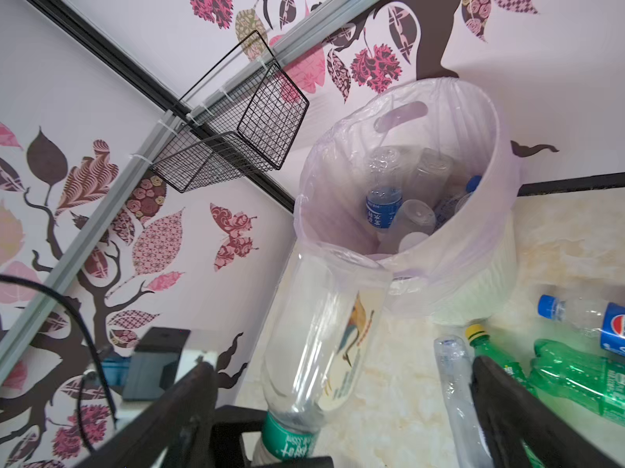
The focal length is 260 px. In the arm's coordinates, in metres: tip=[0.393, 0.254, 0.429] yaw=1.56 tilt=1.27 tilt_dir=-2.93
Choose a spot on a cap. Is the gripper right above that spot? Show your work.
Cap: pixel (547, 303)
Spot straight below the gripper: (518, 444)
Gap right in the picture ≈ 0.102 m
Gap up in the picture ≈ 0.143 m
Picture right, in the arm's axes = (cos(yaw), sin(yaw)) = (cos(1.56), sin(1.56)) = (0.011, 1.000)
Picture up, in the arm's axes = (-sin(yaw), cos(yaw)) = (-1.000, 0.011)
Move = gap right × picture right + gap up × picture up = 0.102 × (0.011, 1.000) + 0.143 × (-1.000, 0.011) = (-0.142, 0.104) m
Goal = tip + move = (0.393, 0.254) + (-0.142, 0.104) = (0.251, 0.358) m
Length of the move = √((-0.142)² + 0.104²) = 0.176 m
Lined up (within 0.02 m)? 0.176 ≥ 0.02, so no
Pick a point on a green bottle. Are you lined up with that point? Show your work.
Green bottle: pixel (477, 335)
Spot straight below the gripper: (518, 444)
Gap right in the picture ≈ -0.001 m
Gap up in the picture ≈ 0.121 m
Picture right, in the arm's axes = (cos(yaw), sin(yaw)) = (cos(1.56), sin(1.56)) = (0.011, 1.000)
Picture up, in the arm's axes = (-sin(yaw), cos(yaw)) = (-1.000, 0.011)
Move = gap right × picture right + gap up × picture up = -0.001 × (0.011, 1.000) + 0.121 × (-1.000, 0.011) = (-0.121, 0.000) m
Goal = tip + move = (0.393, 0.254) + (-0.121, 0.000) = (0.272, 0.254) m
Length of the move = √((-0.121)² + 0.000²) = 0.121 m
Lined up (within 0.02 m)? 0.121 ≥ 0.02, so no
